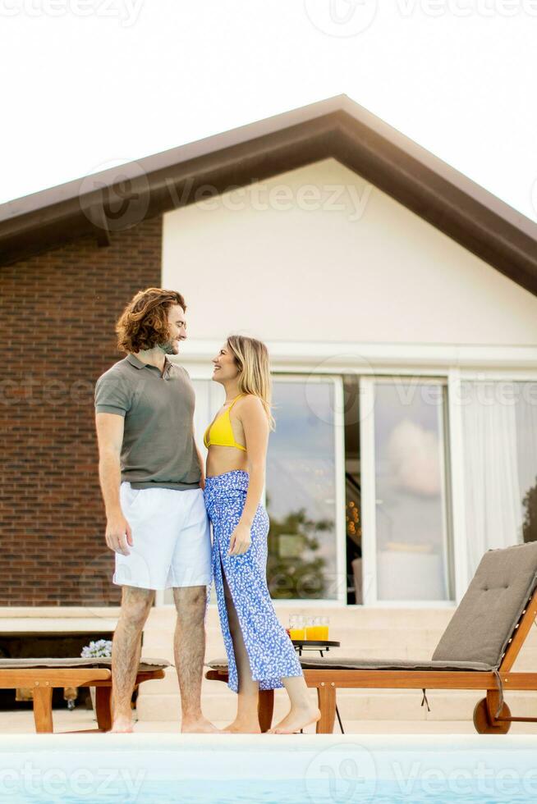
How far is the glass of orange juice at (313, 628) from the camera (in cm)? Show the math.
Edges: (313, 616), (313, 640)
True size ≈ 15.0 cm
Size in pixels = 640 - 616 = 24 px
Focal length ≈ 940 px
Depth = focal length × true size / size in pixels = 940 × 15.0 / 24 = 587.5 cm
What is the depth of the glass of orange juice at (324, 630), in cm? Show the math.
Edges: (324, 616), (324, 641)
True size ≈ 15.4 cm
Size in pixels = 641 - 616 = 25 px
Depth = focal length × true size / size in pixels = 940 × 15.4 / 25 = 579.0 cm
